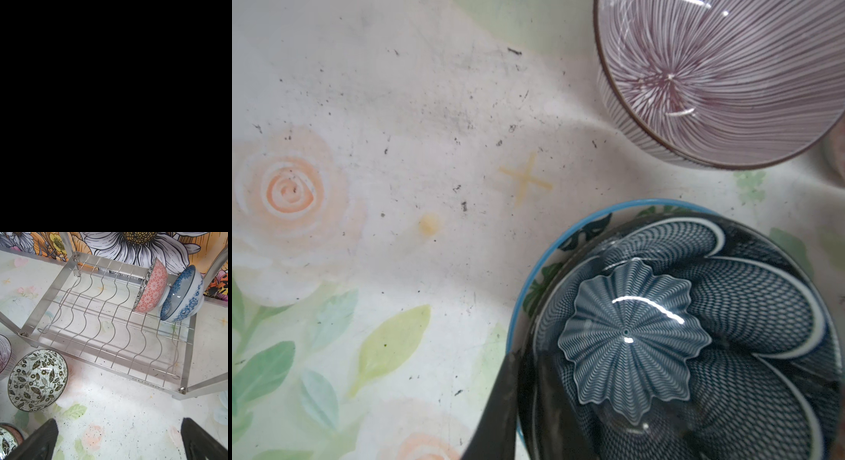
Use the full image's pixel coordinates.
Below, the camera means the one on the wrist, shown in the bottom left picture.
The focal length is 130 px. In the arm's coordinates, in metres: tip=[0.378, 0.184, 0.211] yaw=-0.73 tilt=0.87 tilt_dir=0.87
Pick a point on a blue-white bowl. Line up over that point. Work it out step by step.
Blue-white bowl: at (185, 297)
Spot straight below the gripper: (120, 415)
Error right in the picture ~ 0.125 m
Error up in the picture ~ 0.192 m
Picture right, in the arm's axes = (cos(yaw), sin(yaw)) = (cos(-0.73), sin(-0.73)) = (0.745, -0.667)
Picture up, in the arm's axes = (-sin(yaw), cos(yaw)) = (0.667, 0.745)
Move = error right * picture right + error up * picture up = 0.125 * (0.745, -0.667) + 0.192 * (0.667, 0.745) = (0.221, 0.060) m
Goal = tip + move = (0.378, 0.184) + (0.221, 0.060) = (0.599, 0.244) m
Distance to move = sqrt(0.221**2 + 0.060**2) = 0.229 m
Lined up to begin with (within 0.02 m)? 0.229 >= 0.02, so no
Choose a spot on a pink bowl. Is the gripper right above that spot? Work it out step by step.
Pink bowl: at (152, 289)
Spot straight below the gripper: (120, 415)
Error right in the picture ~ 0.068 m
Error up in the picture ~ 0.219 m
Picture right, in the arm's axes = (cos(yaw), sin(yaw)) = (cos(-0.73), sin(-0.73)) = (0.745, -0.667)
Picture up, in the arm's axes = (-sin(yaw), cos(yaw)) = (0.667, 0.745)
Move = error right * picture right + error up * picture up = 0.068 * (0.745, -0.667) + 0.219 * (0.667, 0.745) = (0.197, 0.118) m
Goal = tip + move = (0.378, 0.184) + (0.197, 0.118) = (0.575, 0.302) m
Distance to move = sqrt(0.197**2 + 0.118**2) = 0.230 m
Lined up (within 0.02 m)? 0.230 >= 0.02, so no
